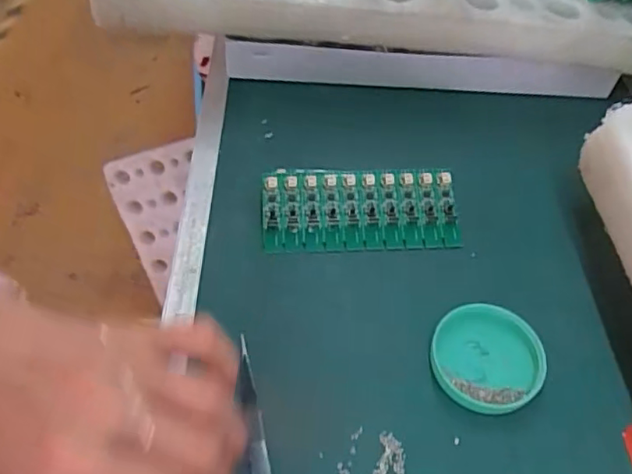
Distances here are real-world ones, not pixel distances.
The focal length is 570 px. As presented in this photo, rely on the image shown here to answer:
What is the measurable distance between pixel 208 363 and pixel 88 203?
157.0cm

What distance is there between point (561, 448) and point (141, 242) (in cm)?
95.1

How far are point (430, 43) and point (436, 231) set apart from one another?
161mm

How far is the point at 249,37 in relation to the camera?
1.537 feet

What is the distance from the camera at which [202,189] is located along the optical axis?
0.42m

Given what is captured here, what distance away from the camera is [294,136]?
1.769 feet

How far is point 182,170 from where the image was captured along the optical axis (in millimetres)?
1067

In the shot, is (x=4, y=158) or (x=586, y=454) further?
(x=4, y=158)

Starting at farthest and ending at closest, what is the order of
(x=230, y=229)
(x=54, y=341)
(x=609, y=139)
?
(x=230, y=229) → (x=609, y=139) → (x=54, y=341)

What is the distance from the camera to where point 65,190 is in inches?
66.20

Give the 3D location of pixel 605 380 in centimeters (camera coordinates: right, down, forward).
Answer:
(17.4, 8.6, 33.4)

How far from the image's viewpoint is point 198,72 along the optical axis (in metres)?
1.03

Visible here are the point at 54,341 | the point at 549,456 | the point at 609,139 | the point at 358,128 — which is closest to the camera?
the point at 54,341

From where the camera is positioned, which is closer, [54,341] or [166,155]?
[54,341]

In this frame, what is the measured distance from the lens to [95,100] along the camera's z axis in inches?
65.94

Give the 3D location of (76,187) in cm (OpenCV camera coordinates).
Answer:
(-68.5, -14.2, 167.4)

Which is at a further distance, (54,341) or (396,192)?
(396,192)

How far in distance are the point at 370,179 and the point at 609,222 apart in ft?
0.53

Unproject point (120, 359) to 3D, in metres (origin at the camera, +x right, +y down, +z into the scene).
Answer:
(-0.080, 0.050, 0.239)

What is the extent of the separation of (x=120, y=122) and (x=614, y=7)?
1.42 meters

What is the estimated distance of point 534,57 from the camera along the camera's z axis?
17.96 inches

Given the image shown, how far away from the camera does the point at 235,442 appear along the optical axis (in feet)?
0.81

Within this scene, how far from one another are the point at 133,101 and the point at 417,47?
1.33 meters
